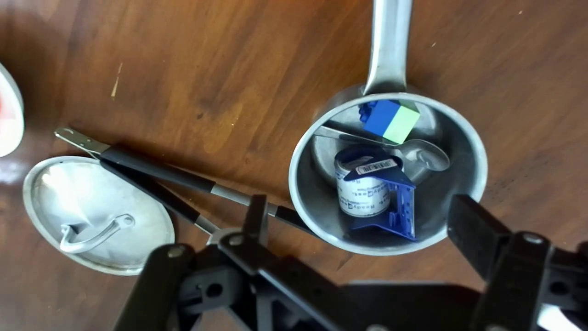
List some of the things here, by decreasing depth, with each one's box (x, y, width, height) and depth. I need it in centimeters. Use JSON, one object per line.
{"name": "metal pot lid", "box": [23, 156, 152, 119], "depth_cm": 43.6}
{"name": "black handled tongs", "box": [55, 128, 259, 107], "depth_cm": 36.5}
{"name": "white bowl", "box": [0, 64, 24, 93], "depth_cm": 35.3}
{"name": "metal saucepan", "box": [288, 0, 199, 256], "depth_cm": 32.9}
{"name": "metal spoon", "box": [314, 126, 136, 45], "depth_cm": 30.9}
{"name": "white tape roll", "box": [334, 156, 56, 61], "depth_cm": 30.5}
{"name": "blue tape dispenser", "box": [334, 145, 82, 96], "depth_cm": 30.2}
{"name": "blue and green block", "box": [359, 100, 61, 44], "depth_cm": 28.4}

